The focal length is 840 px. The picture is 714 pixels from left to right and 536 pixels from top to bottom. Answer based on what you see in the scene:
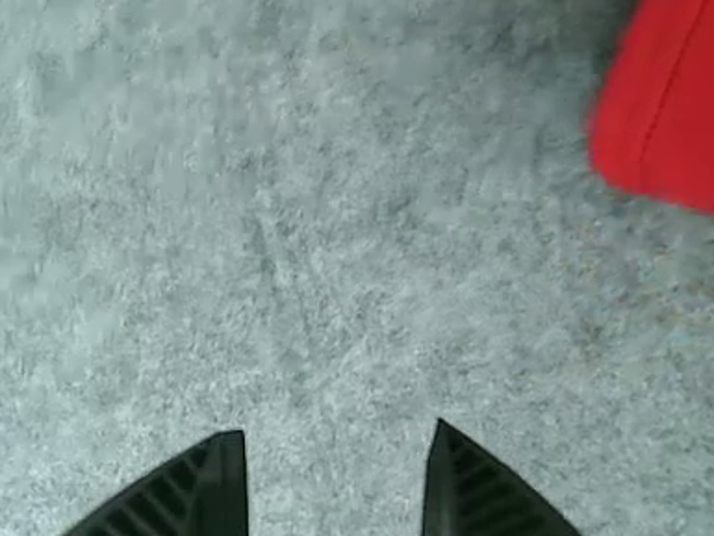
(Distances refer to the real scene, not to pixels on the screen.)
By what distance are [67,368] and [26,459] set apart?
38mm

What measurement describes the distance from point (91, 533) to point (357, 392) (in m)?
0.162

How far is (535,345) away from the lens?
25.0 cm

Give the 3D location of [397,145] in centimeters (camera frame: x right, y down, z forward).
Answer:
(1.2, -3.6, 24.9)

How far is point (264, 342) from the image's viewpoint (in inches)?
10.35

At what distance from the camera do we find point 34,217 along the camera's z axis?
270 millimetres

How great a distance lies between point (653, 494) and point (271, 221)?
0.455 feet

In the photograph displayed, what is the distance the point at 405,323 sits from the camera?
0.837 ft

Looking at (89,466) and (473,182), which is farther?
(89,466)

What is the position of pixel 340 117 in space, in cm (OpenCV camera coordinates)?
(-0.5, -4.4, 25.0)

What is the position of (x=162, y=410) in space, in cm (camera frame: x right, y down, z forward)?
(-6.5, 4.7, 27.2)

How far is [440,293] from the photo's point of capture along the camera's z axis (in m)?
0.252

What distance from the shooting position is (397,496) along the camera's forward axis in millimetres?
262

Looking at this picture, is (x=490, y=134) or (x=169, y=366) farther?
(x=169, y=366)

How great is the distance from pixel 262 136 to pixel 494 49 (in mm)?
71

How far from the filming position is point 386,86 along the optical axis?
0.247 meters

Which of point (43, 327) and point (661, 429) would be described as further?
point (43, 327)

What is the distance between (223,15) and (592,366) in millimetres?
150

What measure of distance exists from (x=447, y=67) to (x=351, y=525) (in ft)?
0.473

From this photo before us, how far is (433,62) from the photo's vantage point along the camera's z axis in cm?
24.4

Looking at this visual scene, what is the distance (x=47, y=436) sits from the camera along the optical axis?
28.0 cm
